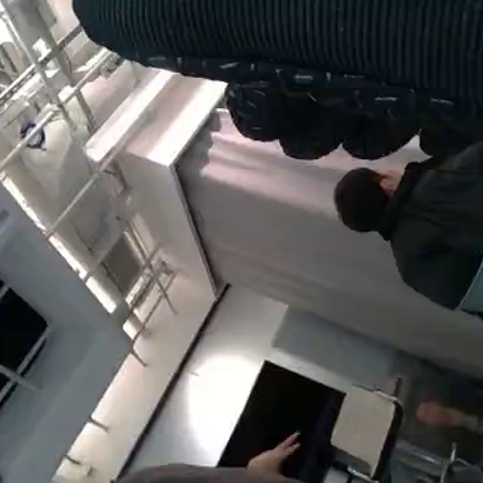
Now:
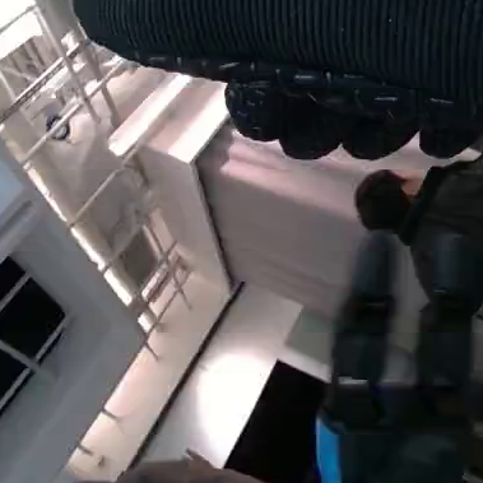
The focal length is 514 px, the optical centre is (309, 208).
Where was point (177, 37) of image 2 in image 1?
on the gripper
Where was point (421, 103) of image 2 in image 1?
on the gripper
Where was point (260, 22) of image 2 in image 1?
on the gripper
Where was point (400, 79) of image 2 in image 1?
on the gripper
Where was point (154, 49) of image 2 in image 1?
on the gripper
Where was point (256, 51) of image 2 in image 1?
on the gripper
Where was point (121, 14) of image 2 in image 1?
on the gripper
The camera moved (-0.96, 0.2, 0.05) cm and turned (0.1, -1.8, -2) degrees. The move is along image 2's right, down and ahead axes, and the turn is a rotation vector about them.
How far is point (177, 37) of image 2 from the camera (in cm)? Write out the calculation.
In image 1: it moves with the camera, so can't triangulate
Estimated depth ≈ 7.2 cm
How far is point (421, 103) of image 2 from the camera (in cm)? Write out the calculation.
In image 1: it moves with the camera, so can't triangulate
Estimated depth ≈ 6.3 cm
